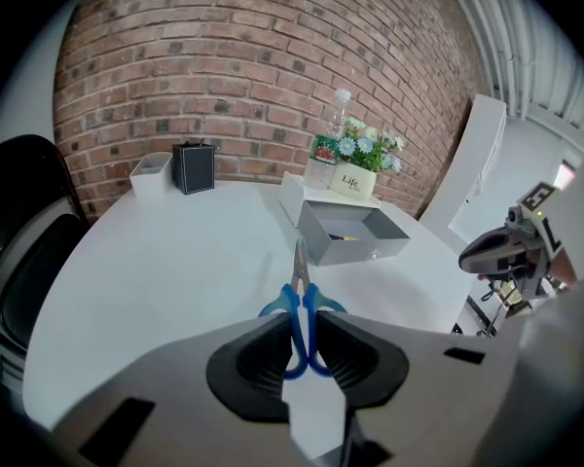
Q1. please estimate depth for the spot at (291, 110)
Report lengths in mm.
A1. 393 mm.

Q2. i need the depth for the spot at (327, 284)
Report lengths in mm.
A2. 209 mm.

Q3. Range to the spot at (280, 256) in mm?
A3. 237 mm.

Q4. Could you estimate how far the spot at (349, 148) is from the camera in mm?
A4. 274 mm.

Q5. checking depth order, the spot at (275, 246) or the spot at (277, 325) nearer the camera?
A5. The spot at (277, 325).

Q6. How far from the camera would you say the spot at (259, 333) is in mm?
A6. 69 mm.

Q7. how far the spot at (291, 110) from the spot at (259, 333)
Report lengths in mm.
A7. 555 mm.

